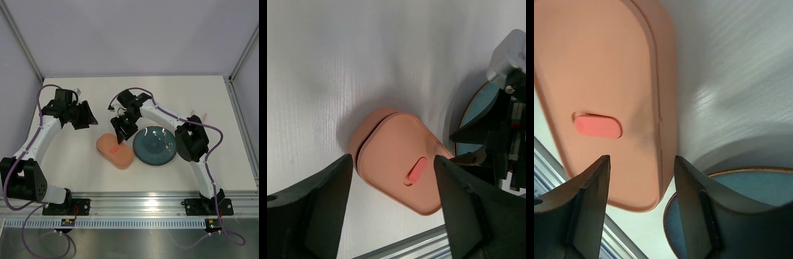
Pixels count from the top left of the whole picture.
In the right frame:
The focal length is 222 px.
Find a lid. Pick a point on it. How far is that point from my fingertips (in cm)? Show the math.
Where the fingertips would meet: at (641, 158), depth ≈ 14.9 cm
Lid: at (596, 93), depth ≈ 15.9 cm
Ahead = object depth - fingertip depth = 15.9 - 14.9 = 1.0 cm
Right of the fingertips ≈ -3.3 cm
Down from the fingertips ≈ -4.6 cm
Distance = sqrt(ahead^2 + right^2 + down^2) = sqrt(1.0^2 + (-3.3)^2 + (-4.6)^2) = 5.7 cm
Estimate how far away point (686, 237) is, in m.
0.10
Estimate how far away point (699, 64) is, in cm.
16.4
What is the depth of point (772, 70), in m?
0.14
